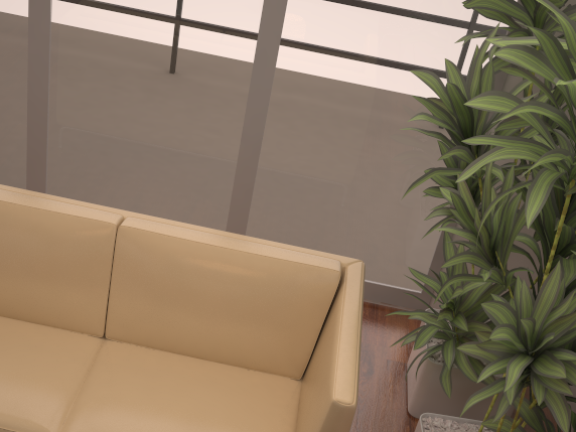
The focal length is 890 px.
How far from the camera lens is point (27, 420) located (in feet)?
9.04

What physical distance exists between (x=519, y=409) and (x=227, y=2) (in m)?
2.11

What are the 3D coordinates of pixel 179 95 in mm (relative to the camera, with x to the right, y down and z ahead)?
(-495, -544, 4158)

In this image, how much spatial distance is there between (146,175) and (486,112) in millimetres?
1847

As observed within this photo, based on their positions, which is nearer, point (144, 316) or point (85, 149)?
point (144, 316)

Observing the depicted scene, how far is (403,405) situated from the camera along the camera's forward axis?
3864mm

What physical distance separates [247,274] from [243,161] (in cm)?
125

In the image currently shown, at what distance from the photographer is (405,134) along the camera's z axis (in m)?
4.14

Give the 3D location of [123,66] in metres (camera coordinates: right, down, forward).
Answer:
(-0.75, -0.67, 4.12)

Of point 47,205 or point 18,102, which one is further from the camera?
point 18,102

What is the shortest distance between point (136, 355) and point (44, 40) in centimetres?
167

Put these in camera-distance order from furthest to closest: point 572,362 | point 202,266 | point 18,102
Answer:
point 18,102
point 202,266
point 572,362

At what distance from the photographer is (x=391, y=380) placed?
401cm

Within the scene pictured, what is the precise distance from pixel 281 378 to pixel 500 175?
3.41 feet

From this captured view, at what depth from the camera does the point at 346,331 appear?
9.39ft

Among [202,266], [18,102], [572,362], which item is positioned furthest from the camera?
[18,102]

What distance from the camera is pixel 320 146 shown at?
4205 millimetres

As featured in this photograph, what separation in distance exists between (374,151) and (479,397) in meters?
1.67

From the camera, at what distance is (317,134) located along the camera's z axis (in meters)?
4.18

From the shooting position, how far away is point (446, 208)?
3719 millimetres

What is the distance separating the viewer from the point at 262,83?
4.09m

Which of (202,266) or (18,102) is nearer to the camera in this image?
(202,266)

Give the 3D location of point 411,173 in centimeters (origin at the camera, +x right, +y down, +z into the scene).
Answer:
(57, -19, 422)
